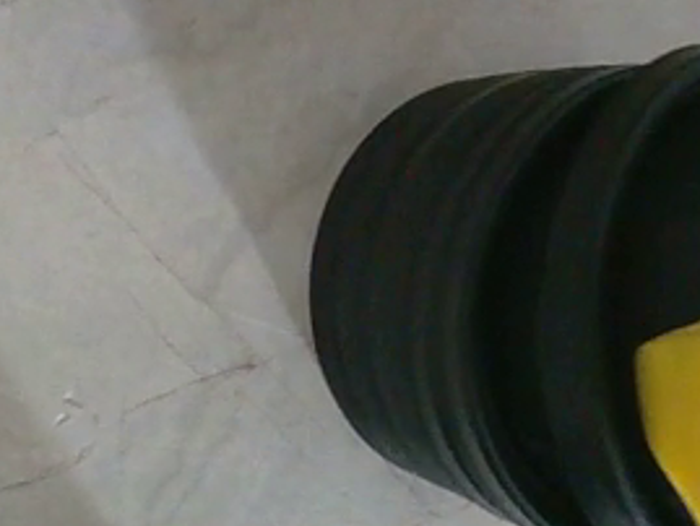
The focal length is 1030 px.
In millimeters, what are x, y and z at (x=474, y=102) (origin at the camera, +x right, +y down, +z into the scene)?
(23, -29, 187)

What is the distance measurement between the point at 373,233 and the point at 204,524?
0.066m

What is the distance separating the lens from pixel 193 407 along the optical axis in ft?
0.644

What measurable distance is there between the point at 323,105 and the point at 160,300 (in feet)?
0.167

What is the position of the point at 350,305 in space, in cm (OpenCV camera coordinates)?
(0.0, 0.8, 19.2)

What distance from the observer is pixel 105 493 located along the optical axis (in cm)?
18.9

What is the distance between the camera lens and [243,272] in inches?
7.84

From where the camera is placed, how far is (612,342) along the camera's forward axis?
149 millimetres

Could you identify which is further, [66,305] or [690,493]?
[66,305]

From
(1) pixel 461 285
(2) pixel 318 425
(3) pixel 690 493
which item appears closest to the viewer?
(3) pixel 690 493

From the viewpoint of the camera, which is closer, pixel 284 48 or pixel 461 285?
pixel 461 285

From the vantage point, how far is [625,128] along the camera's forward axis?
0.154m

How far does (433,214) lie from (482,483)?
0.046 meters

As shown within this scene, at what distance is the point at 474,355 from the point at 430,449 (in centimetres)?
3.0

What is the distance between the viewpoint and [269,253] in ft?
0.662

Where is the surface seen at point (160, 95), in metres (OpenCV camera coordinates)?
(-0.035, -0.031, 0.188)

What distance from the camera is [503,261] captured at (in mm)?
161

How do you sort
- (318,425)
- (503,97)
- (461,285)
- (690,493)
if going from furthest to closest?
(318,425) → (503,97) → (461,285) → (690,493)

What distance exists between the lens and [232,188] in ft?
0.646

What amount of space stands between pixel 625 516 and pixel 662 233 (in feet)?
0.138

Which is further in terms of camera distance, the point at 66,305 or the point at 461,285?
the point at 66,305

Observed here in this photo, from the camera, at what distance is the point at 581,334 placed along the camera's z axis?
148mm
